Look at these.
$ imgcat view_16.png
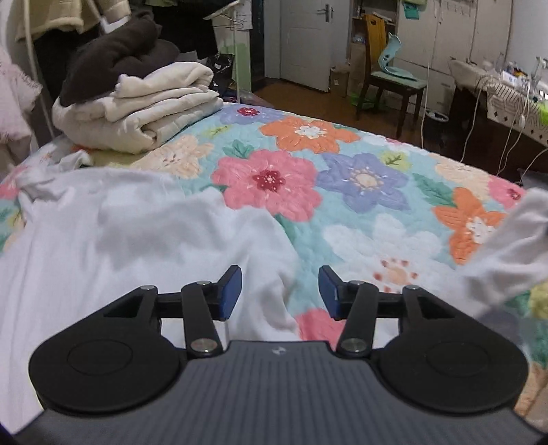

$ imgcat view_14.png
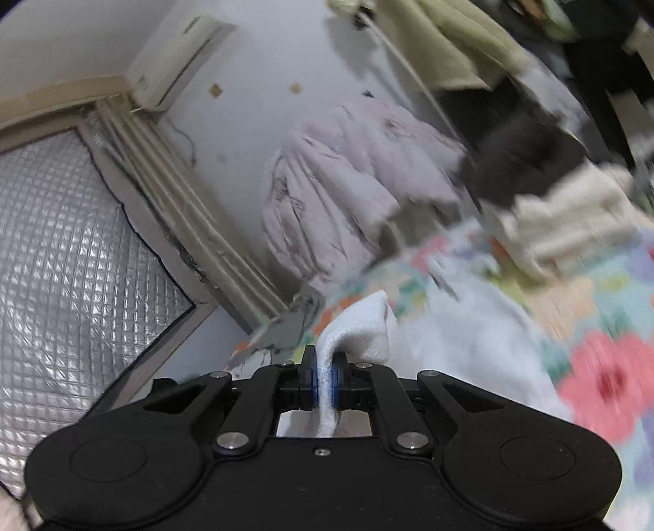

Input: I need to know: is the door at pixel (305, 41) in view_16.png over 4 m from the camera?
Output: no
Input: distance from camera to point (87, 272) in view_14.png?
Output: roughly 1.17 m
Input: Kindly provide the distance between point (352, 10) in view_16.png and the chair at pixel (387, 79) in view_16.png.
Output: roughly 1.19 m
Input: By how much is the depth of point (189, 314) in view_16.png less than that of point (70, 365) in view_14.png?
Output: 0.85 m
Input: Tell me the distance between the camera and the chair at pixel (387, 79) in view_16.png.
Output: roughly 1.56 m
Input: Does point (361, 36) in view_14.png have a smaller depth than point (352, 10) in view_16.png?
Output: yes
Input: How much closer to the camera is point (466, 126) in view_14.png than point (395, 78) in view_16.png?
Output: 0.61 m
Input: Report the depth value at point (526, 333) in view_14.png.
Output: roughly 0.38 m
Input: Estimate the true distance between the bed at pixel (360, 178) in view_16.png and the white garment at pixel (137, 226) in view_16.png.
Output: roughly 0.32 m
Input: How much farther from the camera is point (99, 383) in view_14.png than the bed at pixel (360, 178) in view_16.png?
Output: 0.63 m
